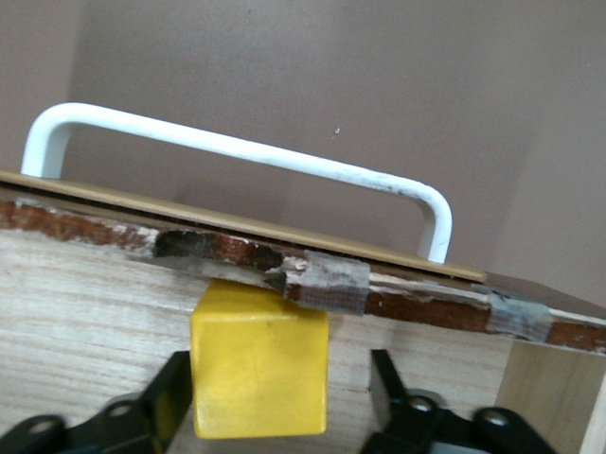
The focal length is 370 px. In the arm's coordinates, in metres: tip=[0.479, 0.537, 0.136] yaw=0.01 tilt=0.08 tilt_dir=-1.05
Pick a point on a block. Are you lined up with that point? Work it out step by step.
Block: at (261, 370)
Going straight down, the gripper lands at: (281, 361)
Gap right in the picture: about -0.006 m
Gap up in the picture: about 0.017 m (as if seen from straight overhead; perspective puts the point's pixel below the landing spot)
Picture right, in the arm's axes = (cos(yaw), sin(yaw)) = (cos(0.01), sin(0.01)) = (1.000, 0.010)
Picture up, in the arm's axes = (-sin(yaw), cos(yaw)) = (-0.010, 1.000)
Move = gap right * picture right + gap up * picture up = -0.006 * (1.000, 0.010) + 0.017 * (-0.010, 1.000) = (-0.006, 0.017) m
New position = tip + move = (0.479, 0.537) + (-0.006, 0.017) = (0.473, 0.554) m
Distance to move = sqrt((-0.006)^2 + 0.017^2) = 0.018 m
Lined up (within 0.02 m)? 0.018 < 0.02, so yes
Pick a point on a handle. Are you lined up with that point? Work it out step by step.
Handle: at (246, 146)
Going straight down, the gripper lands at: (281, 361)
Gap right in the picture: about -0.011 m
Gap up in the picture: about 0.094 m
Picture right, in the arm's axes = (cos(yaw), sin(yaw)) = (cos(0.01), sin(0.01)) = (1.000, 0.010)
Picture up, in the arm's axes = (-sin(yaw), cos(yaw)) = (-0.010, 1.000)
Move = gap right * picture right + gap up * picture up = -0.011 * (1.000, 0.010) + 0.094 * (-0.010, 1.000) = (-0.012, 0.094) m
New position = tip + move = (0.479, 0.537) + (-0.012, 0.094) = (0.467, 0.631) m
Distance to move = sqrt((-0.012)^2 + 0.094^2) = 0.095 m
Lined up (within 0.02 m)? 0.095 >= 0.02, so no
